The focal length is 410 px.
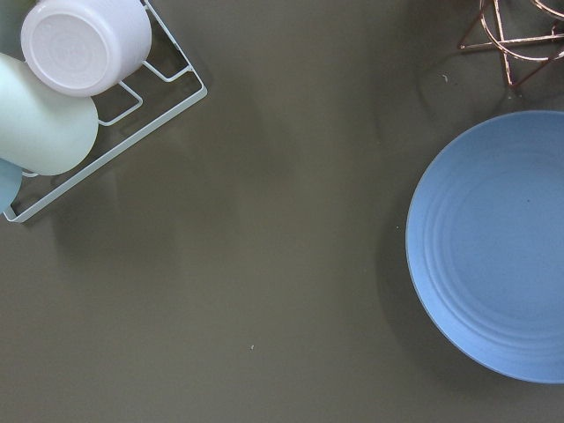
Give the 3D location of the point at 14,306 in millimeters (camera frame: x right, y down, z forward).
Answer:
(-260, 90, 396)

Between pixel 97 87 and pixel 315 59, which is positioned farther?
pixel 315 59

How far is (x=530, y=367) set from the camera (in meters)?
0.344

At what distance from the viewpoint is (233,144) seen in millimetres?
395

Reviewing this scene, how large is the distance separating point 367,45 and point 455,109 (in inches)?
4.08

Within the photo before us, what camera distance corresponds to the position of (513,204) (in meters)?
0.370

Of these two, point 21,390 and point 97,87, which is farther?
point 21,390

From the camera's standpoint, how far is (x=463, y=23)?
1.282 ft

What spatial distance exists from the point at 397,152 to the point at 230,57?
187 mm

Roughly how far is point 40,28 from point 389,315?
1.114 ft

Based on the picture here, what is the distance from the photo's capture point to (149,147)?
1.315ft

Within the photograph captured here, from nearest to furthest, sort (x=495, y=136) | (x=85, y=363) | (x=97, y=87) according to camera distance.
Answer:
(x=97, y=87), (x=495, y=136), (x=85, y=363)

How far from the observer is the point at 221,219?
0.390 metres

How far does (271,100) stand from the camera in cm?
39.6

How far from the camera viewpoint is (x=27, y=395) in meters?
0.387

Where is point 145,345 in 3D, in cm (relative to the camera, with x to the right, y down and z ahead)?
(-12.8, 12.4, 38.4)

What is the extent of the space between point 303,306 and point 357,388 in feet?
0.283

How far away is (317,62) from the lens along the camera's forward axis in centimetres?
39.6

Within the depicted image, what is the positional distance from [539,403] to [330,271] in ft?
0.700

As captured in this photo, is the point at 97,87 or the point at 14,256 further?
the point at 14,256

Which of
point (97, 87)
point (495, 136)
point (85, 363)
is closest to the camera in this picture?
point (97, 87)

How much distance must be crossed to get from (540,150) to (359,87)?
0.566ft

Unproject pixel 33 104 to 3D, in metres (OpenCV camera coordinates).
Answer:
(-0.160, -0.070, 0.262)
